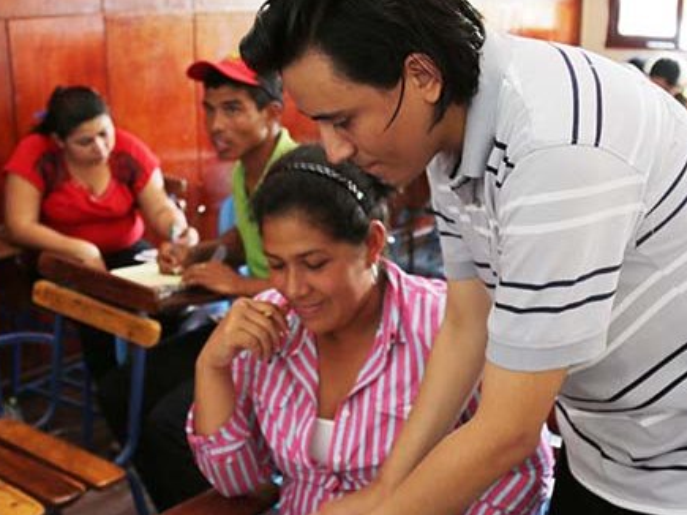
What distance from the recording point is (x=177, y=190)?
3.95 metres

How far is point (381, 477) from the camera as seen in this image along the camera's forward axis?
1286 millimetres

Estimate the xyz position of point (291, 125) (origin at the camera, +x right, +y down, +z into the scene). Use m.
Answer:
(-0.26, -0.66, 5.08)

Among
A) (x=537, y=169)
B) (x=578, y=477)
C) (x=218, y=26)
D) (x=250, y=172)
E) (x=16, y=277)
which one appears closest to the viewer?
(x=537, y=169)

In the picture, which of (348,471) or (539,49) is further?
(348,471)

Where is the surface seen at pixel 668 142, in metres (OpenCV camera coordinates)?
(0.33, -0.12, 1.01)

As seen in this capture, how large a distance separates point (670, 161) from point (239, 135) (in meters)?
2.00

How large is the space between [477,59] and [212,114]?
2.02m

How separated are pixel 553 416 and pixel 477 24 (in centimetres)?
78

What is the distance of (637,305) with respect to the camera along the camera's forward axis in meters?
1.05

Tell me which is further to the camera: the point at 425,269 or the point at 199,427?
the point at 425,269

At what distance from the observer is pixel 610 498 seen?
1.22 meters

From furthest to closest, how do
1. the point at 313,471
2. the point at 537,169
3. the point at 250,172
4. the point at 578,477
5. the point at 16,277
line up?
1. the point at 16,277
2. the point at 250,172
3. the point at 313,471
4. the point at 578,477
5. the point at 537,169

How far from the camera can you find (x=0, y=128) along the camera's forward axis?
3.76 metres

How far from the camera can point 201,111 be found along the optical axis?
14.8 feet

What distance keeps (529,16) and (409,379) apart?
5.86 meters

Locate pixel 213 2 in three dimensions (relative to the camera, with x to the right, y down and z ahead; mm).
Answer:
(-578, -1140, 4526)

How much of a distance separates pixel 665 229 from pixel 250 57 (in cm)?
46

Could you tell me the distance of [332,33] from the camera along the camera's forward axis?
3.09 feet

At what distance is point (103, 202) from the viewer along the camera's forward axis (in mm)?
3511

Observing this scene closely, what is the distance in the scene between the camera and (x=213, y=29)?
4.53m

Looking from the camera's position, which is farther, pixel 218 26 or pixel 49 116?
pixel 218 26

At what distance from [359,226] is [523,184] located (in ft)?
2.11
